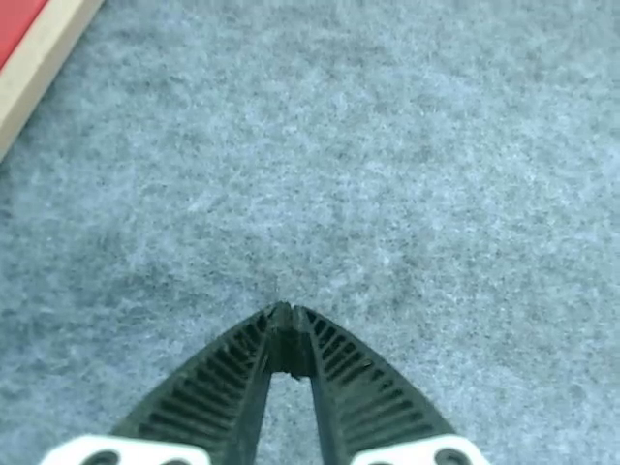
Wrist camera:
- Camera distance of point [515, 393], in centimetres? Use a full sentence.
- The distance between the lens and point [515, 393] is 15.3 centimetres.
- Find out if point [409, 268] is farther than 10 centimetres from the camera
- Yep.
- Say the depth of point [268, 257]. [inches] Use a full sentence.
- Looking through the camera, point [268, 257] is about 5.7 inches away.
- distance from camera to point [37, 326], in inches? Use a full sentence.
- The distance between the lens and point [37, 326] is 5.0 inches.
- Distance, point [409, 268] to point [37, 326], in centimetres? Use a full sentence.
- The 3D distance between point [409, 268] and point [37, 326] comes to 11.8 centimetres.
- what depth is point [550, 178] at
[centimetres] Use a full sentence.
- The distance from the camera to point [550, 178] is 17.7 centimetres.
